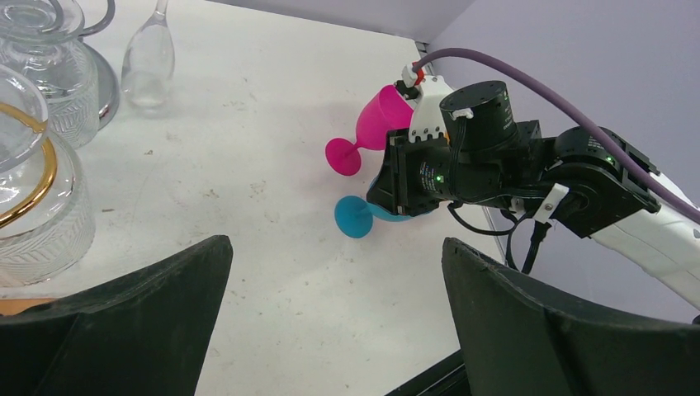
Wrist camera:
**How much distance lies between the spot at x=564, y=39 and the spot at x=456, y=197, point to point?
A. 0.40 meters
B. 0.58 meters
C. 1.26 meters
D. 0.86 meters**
B.

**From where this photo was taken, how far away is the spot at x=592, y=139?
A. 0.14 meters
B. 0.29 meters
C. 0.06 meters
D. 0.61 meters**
B.

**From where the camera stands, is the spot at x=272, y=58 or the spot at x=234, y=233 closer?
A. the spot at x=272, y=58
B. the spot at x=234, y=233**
B.

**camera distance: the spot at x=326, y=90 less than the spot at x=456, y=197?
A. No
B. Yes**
A.

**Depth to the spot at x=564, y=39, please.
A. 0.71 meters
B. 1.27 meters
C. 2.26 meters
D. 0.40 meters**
A.

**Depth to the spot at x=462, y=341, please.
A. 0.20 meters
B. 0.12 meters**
B.

